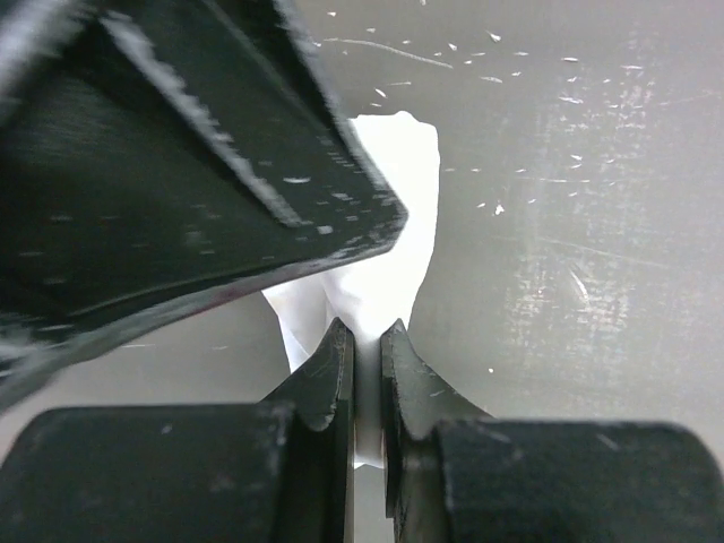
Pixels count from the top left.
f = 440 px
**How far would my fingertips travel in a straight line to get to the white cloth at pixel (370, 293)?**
Distance is 2.1 centimeters.

